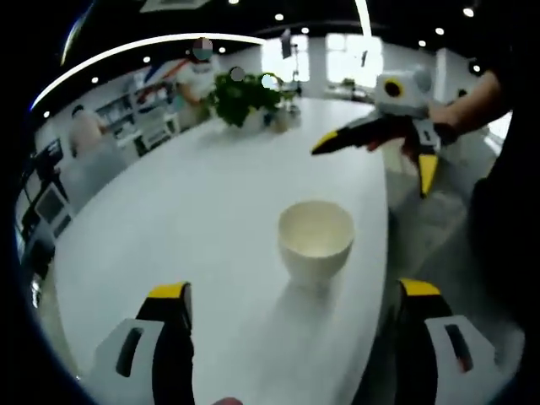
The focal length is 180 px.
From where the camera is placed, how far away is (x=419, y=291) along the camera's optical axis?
0.235 ft

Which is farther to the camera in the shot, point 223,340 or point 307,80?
point 307,80

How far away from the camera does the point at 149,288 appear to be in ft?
0.730

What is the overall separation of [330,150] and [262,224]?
0.591 ft

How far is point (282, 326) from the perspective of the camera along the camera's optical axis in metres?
0.193

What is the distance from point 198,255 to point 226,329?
0.474ft

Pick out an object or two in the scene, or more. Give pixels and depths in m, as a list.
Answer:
- potted plant (245, 95): 0.596 m
- white table (169, 219): 0.356 m

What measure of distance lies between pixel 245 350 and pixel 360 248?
234 millimetres

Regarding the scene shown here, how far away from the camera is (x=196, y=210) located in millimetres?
377

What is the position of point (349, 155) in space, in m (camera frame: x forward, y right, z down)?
(0.543, 0.201, -0.167)

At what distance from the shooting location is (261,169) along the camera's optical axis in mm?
497

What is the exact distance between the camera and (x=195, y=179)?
1.600 feet

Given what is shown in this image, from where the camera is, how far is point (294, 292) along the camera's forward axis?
9.08 inches

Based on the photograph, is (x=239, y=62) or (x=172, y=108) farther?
(x=239, y=62)

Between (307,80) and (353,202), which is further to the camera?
(307,80)

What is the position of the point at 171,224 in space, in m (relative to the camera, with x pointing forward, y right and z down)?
(0.346, -0.264, 0.038)

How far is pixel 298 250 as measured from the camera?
167 millimetres

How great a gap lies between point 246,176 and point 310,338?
0.405m
